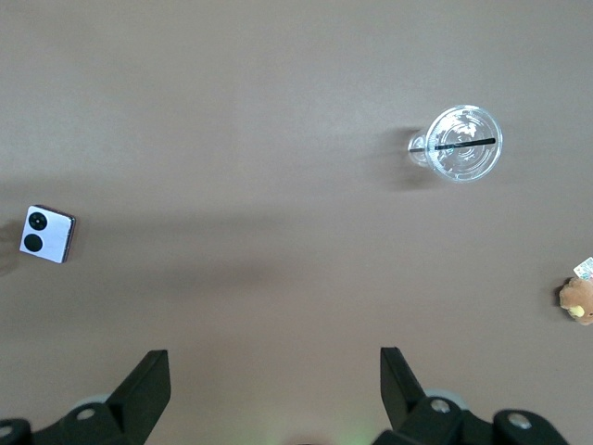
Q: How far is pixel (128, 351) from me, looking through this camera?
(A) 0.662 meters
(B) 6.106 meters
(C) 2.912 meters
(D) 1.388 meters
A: (A)
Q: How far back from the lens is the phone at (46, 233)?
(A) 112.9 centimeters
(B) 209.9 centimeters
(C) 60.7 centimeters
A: (C)
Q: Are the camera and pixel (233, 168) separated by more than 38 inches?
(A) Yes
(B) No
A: (B)
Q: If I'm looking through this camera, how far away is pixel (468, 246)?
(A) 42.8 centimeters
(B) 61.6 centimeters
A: (B)
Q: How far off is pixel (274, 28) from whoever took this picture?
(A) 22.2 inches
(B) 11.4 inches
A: (A)
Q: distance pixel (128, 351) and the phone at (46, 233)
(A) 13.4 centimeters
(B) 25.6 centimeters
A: (B)
